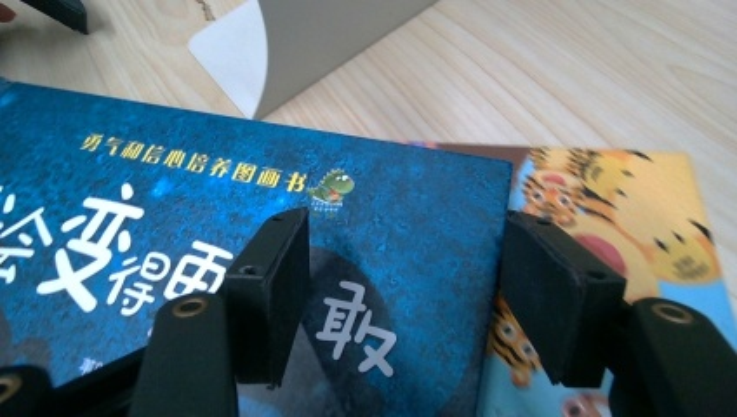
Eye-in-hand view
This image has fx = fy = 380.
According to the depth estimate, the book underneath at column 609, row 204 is 5 inches from the camera.
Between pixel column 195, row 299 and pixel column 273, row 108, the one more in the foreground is pixel column 195, row 299.
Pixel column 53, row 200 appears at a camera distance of 5 inches.
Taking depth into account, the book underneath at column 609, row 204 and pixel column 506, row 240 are 2 inches apart.
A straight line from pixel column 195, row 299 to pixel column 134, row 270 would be 2 inches long.
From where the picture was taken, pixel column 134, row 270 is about 4 inches away.
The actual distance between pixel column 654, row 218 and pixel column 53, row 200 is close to 8 inches.
